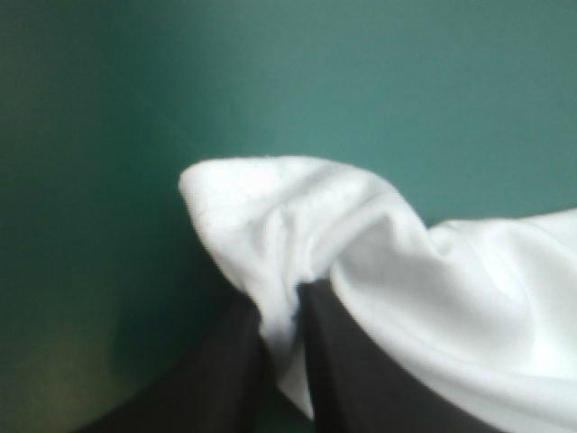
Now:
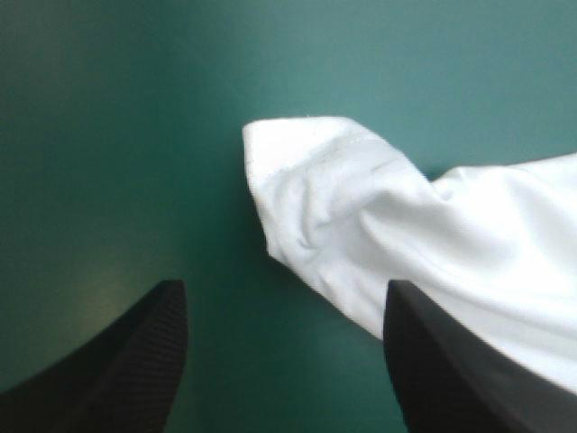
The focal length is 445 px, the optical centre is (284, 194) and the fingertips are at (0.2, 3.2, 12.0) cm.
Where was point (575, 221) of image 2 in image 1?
out of view
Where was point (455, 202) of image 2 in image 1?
[454, 259]
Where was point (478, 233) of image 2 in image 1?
[480, 301]
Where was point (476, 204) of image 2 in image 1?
[477, 265]
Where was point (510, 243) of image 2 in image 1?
[521, 315]
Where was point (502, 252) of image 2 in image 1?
[511, 327]
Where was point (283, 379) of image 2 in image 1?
out of view
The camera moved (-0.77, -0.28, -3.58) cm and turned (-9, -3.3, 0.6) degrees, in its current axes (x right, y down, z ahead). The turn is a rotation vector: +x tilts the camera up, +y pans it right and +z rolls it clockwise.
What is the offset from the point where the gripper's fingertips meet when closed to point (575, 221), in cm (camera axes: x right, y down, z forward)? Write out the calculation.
Match in image 1: out of view, so can't triangulate
Estimated depth ≈ 17.5 cm
Right of the camera = (x - centre x) × depth / focal length = (575 - 284) × 17.5 / 445 = 11.4 cm
Down from the camera = (y - centre y) × depth / focal length = (221 - 194) × 17.5 / 445 = 1.1 cm
Offset = (right, down, depth) - fingertips = (11.4, 1.1, 17.5) - (0.2, 3.2, 12.0) = (11.2, -2.1, 5.5) cm
Between the fingers? no
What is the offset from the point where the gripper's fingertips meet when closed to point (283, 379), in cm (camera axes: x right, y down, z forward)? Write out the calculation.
Match in image 1: out of view, so can't triangulate
Estimated depth ≈ 18.4 cm
Right of the camera = (x - centre x) × depth / focal length = (283 - 284) × 18.4 / 445 = 0.0 cm
Down from the camera = (y - centre y) × depth / focal length = (379 - 194) × 18.4 / 445 = 7.6 cm
Offset = (right, down, depth) - fingertips = (0.0, 7.6, 18.4) - (0.2, 3.2, 12.0) = (-0.2, 4.4, 6.4) cm
Between the fingers? no
